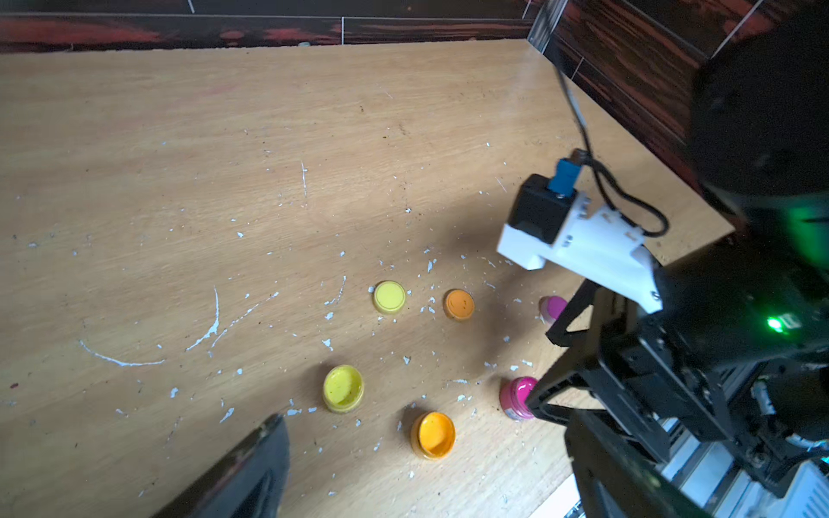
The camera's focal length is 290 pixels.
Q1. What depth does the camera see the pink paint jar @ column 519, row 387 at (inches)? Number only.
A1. 10.3

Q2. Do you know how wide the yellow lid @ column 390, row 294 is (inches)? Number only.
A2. 1.3

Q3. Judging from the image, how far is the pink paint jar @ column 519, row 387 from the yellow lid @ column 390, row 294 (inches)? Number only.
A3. 5.8

